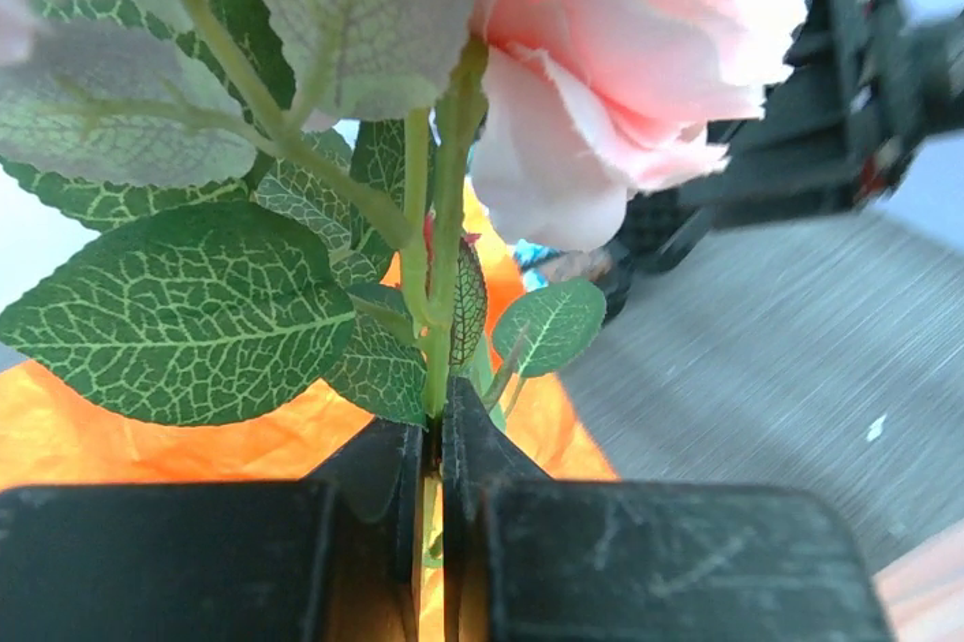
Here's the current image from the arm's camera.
How wide is the veined leaf at 189,320 where the fingers would close on it? Spell it out. Answer: Four centimetres
I want to know how far the veined leaf at 189,320 is from the camera. Spell it out. Answer: Nine centimetres
What distance is the orange paper from the camera at? Spell it out. Answer: Forty-one centimetres
How far apart, point to point, are the veined leaf at 189,320 and the orange paper at 17,433? Spell it out. Answer: Forty-three centimetres
